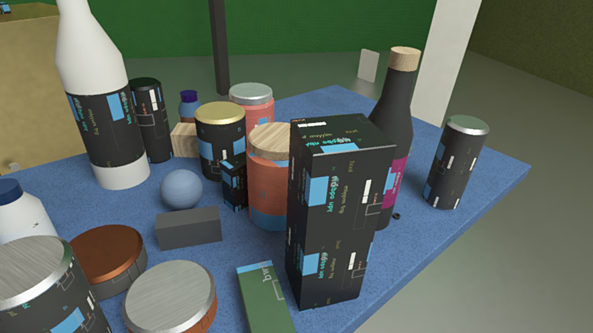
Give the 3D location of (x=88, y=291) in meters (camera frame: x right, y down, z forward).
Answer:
(-0.167, 0.100, 0.263)

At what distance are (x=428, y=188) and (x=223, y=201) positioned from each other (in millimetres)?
303

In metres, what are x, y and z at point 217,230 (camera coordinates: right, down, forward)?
(-0.098, 0.079, 0.405)

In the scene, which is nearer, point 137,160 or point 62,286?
point 62,286

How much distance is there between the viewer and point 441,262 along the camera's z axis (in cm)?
127.4

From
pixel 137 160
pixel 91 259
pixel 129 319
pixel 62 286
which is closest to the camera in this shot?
pixel 62 286

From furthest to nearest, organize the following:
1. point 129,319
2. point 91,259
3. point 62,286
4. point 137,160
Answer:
point 137,160 > point 91,259 > point 129,319 > point 62,286

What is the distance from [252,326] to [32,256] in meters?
0.182

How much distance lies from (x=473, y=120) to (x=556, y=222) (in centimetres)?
146.0

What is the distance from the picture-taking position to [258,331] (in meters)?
0.296

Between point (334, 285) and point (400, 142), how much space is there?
17.0 cm

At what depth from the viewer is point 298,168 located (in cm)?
27.3

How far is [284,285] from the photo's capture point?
0.367 metres

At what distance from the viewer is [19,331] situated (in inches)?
8.65

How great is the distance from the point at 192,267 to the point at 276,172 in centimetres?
13.4

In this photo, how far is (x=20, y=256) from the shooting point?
23.5 cm

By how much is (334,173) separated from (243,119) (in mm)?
266

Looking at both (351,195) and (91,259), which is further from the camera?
(91,259)

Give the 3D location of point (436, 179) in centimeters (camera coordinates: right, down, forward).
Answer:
(19.9, 1.9, 46.8)

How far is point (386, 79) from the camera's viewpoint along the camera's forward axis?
1.169ft

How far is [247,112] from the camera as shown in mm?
555

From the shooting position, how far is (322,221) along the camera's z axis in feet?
0.897
